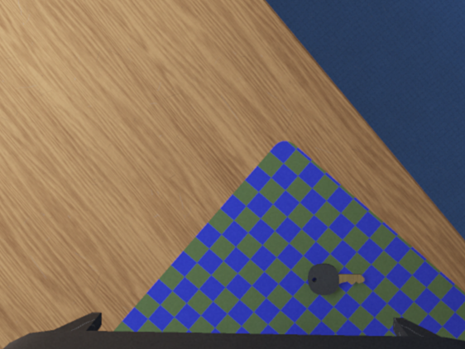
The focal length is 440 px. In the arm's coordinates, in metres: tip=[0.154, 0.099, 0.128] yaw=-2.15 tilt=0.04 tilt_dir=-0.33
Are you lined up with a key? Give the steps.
Key: pixel (329, 279)
Spot straight below the gripper: (251, 216)
Gap right in the image ≈ 0.064 m
Gap up in the image ≈ -0.050 m
Image right, in the arm's axes = (cos(yaw), sin(yaw)) = (cos(-2.15), sin(-2.15)) = (-0.547, -0.837)
Image up, in the arm's axes = (-sin(yaw), cos(yaw)) = (0.837, -0.547)
Move = gap right × image right + gap up × image up = 0.064 × (-0.547, -0.837) + (-0.050) × (0.837, -0.547) = (-0.077, -0.026) m
Target = tip + move = (0.154, 0.099) + (-0.077, -0.026) = (0.077, 0.073) m
Length of the move = √((-0.077)² + (-0.026)²) = 0.081 m
Lined up (within 0.02 m)? 0.081 ≥ 0.02, so no
